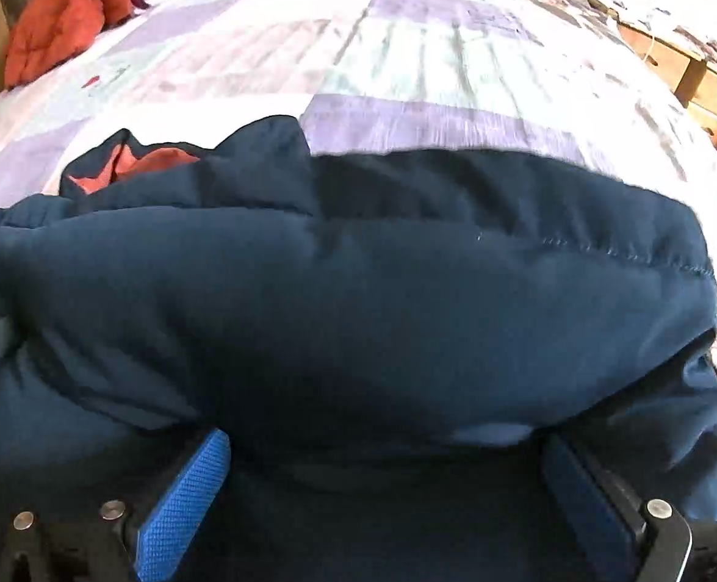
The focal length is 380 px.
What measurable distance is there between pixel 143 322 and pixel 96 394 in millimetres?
36

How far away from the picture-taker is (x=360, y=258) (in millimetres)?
93

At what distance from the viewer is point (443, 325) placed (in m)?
0.09

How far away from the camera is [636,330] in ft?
0.28

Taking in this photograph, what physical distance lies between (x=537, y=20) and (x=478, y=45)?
0.34 m

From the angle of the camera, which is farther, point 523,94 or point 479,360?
point 523,94

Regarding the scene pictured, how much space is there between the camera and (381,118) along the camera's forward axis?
0.31 m

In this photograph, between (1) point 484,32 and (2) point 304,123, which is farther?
(1) point 484,32

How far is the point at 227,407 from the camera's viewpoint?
10.4cm

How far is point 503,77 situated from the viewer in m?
0.38

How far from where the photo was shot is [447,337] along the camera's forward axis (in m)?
0.09

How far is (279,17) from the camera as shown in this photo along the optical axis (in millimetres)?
509

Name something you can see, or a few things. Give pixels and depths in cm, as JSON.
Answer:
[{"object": "jacket", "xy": [338, 285], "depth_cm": 9.2}]

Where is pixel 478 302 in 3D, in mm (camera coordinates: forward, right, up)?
(89, 29, -3)

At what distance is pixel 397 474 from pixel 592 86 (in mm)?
561

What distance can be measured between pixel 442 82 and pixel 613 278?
34.9 centimetres

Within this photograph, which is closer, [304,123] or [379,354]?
[379,354]

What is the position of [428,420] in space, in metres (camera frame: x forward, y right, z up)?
(0.096, 0.019, -0.034)
